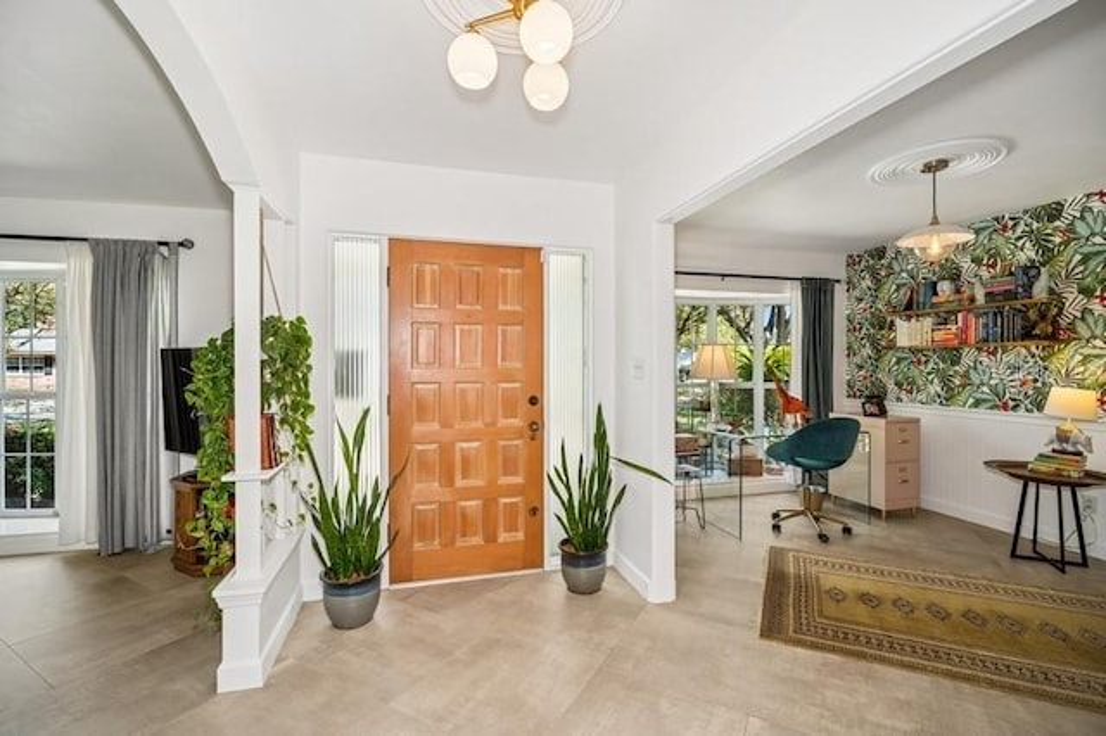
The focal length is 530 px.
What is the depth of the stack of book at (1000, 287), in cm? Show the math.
Edges: (984, 289), (1015, 289)
Physical size: about 24.7 cm
Apparent size = 1015 - 984 = 31 px
Distance from the camera = focal length * physical size / apparent size = 530 * 24.7 / 31 = 422.3 cm
